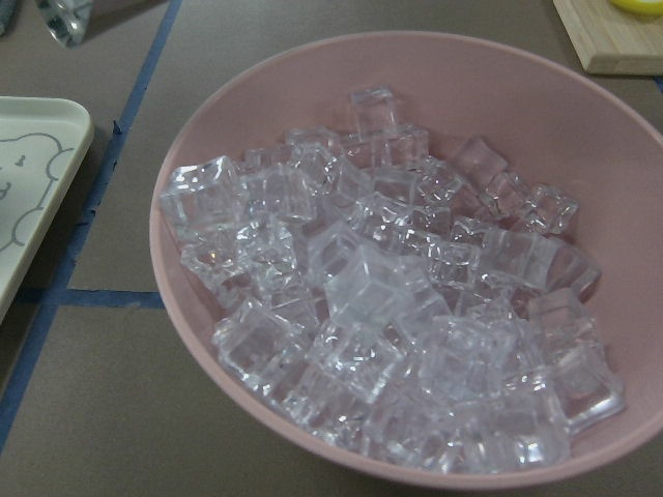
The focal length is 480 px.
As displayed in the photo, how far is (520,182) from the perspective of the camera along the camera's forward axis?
0.243 metres

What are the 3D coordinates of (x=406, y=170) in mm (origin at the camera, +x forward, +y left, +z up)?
(243, -38, 41)

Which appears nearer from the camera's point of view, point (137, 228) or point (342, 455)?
point (342, 455)

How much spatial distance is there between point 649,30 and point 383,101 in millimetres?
284

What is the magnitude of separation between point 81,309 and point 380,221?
0.166 metres

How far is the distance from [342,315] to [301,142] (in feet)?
0.311

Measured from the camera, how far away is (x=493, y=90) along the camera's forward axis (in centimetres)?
23.9

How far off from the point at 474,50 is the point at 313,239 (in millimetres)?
122

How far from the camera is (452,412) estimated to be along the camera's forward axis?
6.33 inches

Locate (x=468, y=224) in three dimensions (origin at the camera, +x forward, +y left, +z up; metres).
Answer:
(0.222, -0.063, 0.013)

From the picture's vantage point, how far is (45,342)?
244 millimetres

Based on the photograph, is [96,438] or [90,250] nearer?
[96,438]

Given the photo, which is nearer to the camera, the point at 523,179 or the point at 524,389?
the point at 524,389

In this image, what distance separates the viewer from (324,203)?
0.710 feet

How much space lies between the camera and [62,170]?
0.309 metres

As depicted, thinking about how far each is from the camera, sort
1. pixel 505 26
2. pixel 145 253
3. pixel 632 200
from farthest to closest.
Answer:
pixel 505 26
pixel 145 253
pixel 632 200

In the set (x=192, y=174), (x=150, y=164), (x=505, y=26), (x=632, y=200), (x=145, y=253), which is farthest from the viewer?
(x=505, y=26)

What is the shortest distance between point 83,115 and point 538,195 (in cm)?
29.0

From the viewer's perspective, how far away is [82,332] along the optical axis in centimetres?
24.7

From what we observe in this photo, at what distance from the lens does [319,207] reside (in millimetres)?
214

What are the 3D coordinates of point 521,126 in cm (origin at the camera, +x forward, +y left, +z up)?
(24.1, -9.5, 6.2)

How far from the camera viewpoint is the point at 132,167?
0.313 meters

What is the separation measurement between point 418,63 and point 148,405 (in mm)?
211
